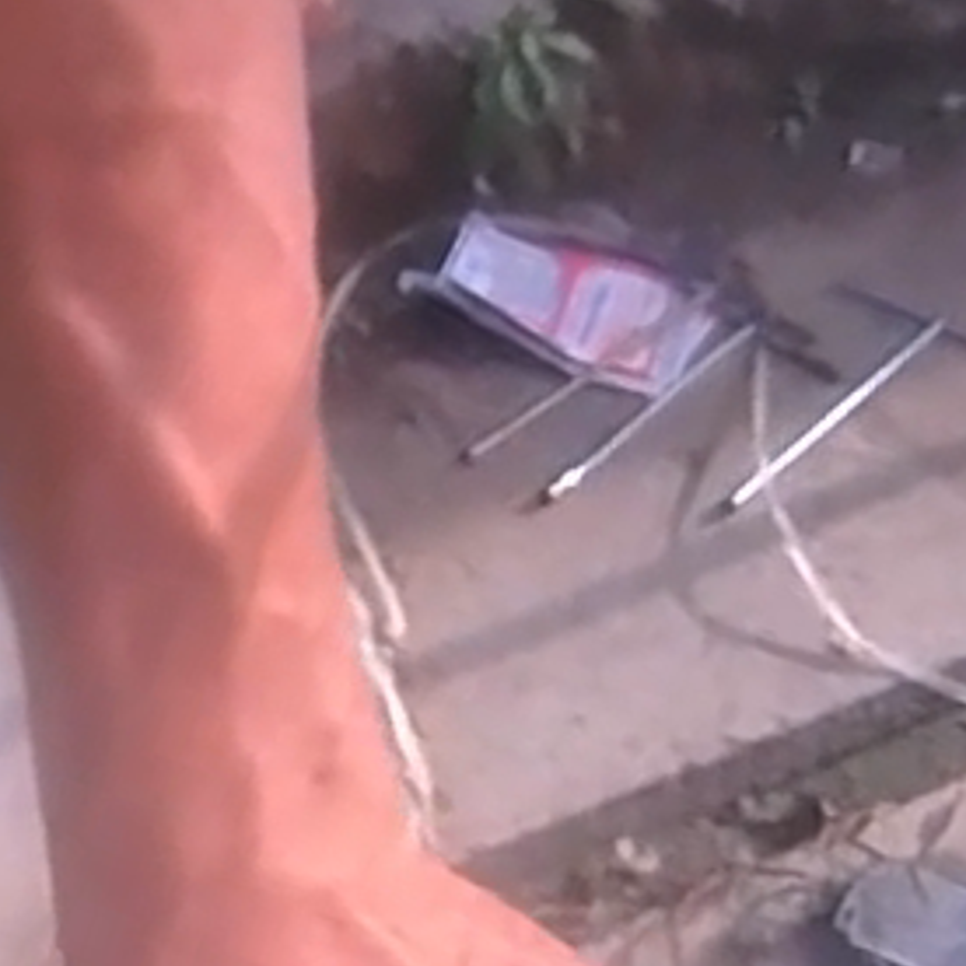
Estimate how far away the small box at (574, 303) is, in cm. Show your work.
Edge pixels: (443, 257), (702, 347)
Real span ≈ 22.6 cm
Span in pixels = √((702 − 443)² + (347 − 257)²) = 274 px
Focal length ≈ 2050 px
Depth = focal length × real span ÷ span in pixels = 2050 × 22.6 ÷ 274 = 169.1 cm
